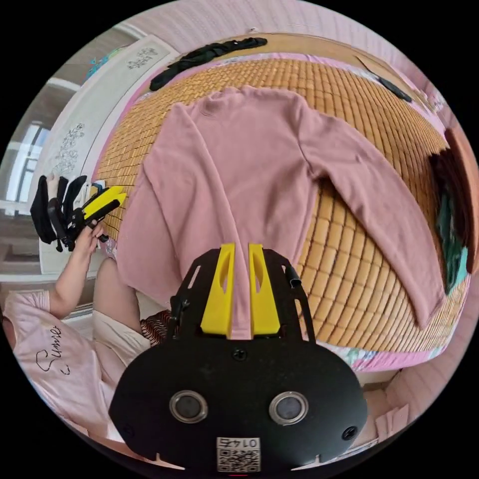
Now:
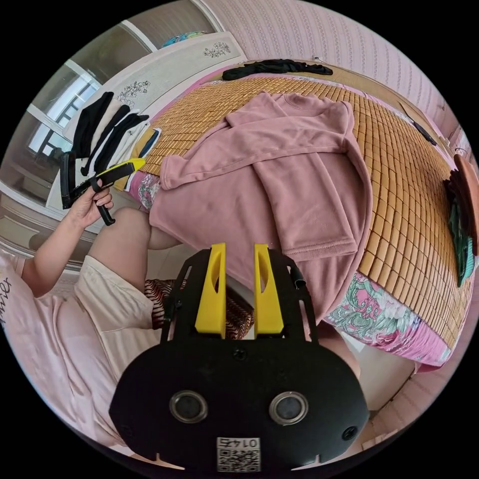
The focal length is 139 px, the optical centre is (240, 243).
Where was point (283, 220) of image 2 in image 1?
hidden
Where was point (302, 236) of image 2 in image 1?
hidden
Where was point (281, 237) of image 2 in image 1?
hidden
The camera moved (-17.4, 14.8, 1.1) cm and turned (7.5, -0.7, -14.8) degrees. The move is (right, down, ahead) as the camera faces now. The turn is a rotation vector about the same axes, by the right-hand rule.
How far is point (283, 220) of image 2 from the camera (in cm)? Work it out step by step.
Same point in image 1: hidden, so can't triangulate
Depth ≈ 23.1 cm
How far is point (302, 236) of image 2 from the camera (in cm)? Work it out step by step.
Same point in image 1: hidden, so can't triangulate
Depth ≈ 21.8 cm
